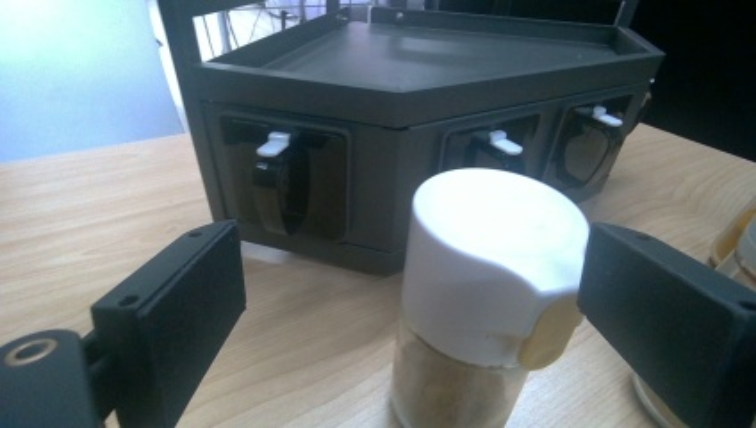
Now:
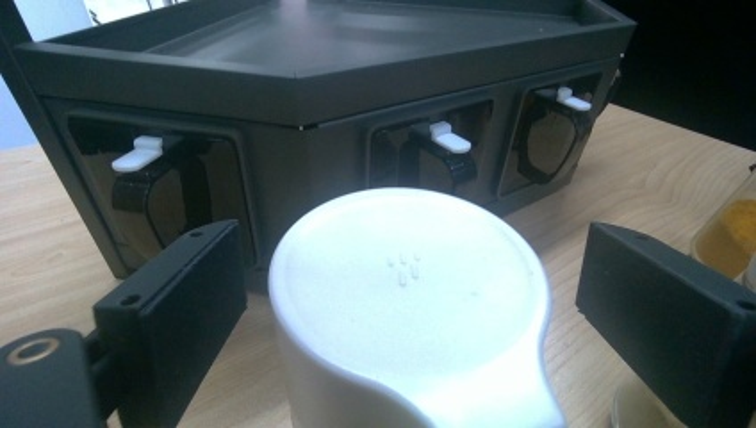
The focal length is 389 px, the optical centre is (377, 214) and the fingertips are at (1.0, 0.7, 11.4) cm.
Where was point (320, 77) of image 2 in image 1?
[414, 92]
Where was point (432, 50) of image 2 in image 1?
[494, 73]
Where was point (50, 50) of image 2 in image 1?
[217, 68]
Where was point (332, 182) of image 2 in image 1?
[413, 173]
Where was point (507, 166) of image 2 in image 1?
[547, 172]
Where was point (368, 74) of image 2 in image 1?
[447, 90]
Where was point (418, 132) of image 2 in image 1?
[478, 138]
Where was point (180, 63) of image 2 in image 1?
[311, 79]
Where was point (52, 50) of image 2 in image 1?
[218, 68]
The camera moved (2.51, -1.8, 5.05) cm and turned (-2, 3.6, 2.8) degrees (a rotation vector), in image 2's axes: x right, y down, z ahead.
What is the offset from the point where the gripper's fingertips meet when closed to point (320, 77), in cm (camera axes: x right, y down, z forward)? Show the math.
Same point in image 1: (414, 92)
Lens distortion: small
With the camera's turn undone = (414, 92) rotated by (2, -3.6, -2.8) degrees = (383, 76)
Parallax in x = 383 - 320 = 63 px
Pixels from centre = 383 - 377 = 6 px
Depth = (focal length · move right - pixels from centre · move ahead) / parallax = (389 · 2.51 - 6 · 5.05) / 63 = (976.39 - 30.3) / 63 = 946.09 / 63 = 15.0 cm
Right of the camera = (x - centre x) · depth / focal length = (320 - 377) · 15.0 / 389 = -2.2 cm
Down from the camera = (y - centre y) · depth / focal length = (77 - 214) · 15.0 / 389 = -5.3 cm
Offset = (right, down, depth) - fingertips = (-2.2, -5.3, 15.0) - (1.0, 0.7, 11.4) = (-3.2, -6.0, 3.6) cm
If I closed now, would that point be between the fingertips? no
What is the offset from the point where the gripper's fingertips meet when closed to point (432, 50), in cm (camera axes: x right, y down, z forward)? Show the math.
Same point in image 1: (494, 73)
Lens distortion: small
With the camera's turn undone = (494, 73) rotated by (2, -3.6, -2.8) degrees = (462, 55)
Parallax in x = 462 - 432 = 30 px
Pixels from centre = 462 - 377 = 85 px
Depth = (focal length · move right - pixels from centre · move ahead) / parallax = (389 · 2.51 - 85 · 5.05) / 30 = (976.39 - 429.25) / 30 = 547.14 / 30 = 18.2 cm
Right of the camera = (x - centre x) · depth / focal length = (432 - 377) · 18.2 / 389 = 2.6 cm
Down from the camera = (y - centre y) · depth / focal length = (50 - 214) · 18.2 / 389 = -7.7 cm
Offset = (right, down, depth) - fingertips = (2.6, -7.7, 18.2) - (1.0, 0.7, 11.4) = (1.6, -8.4, 6.8) cm
If I closed now, would that point be between the fingertips? no
